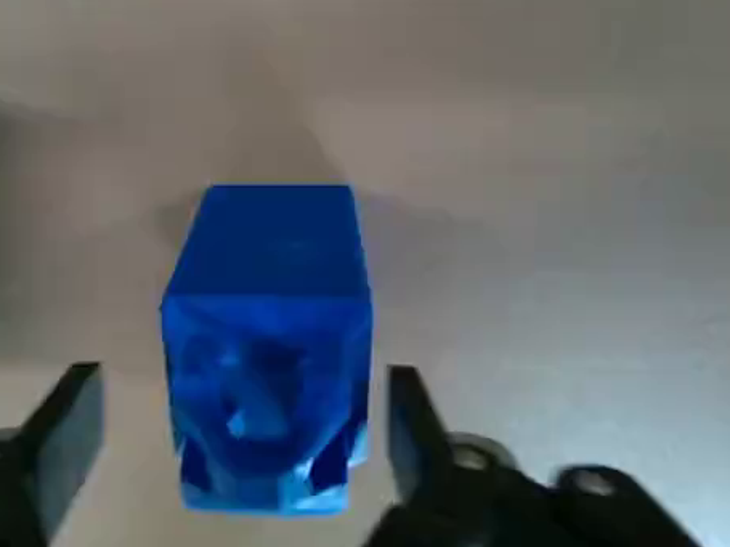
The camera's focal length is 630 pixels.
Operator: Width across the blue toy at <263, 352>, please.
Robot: approx. 4.1 cm
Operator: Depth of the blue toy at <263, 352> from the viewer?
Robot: approx. 12.3 cm
